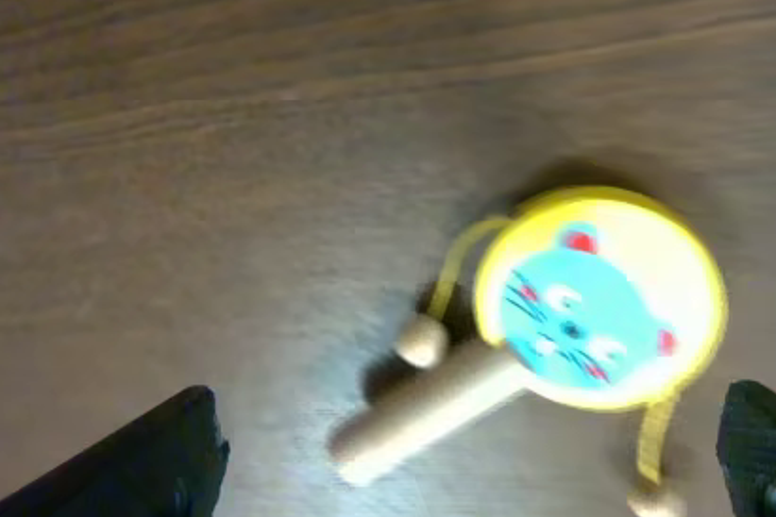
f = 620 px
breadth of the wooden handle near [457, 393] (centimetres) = 1.5
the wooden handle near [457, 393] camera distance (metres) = 0.140
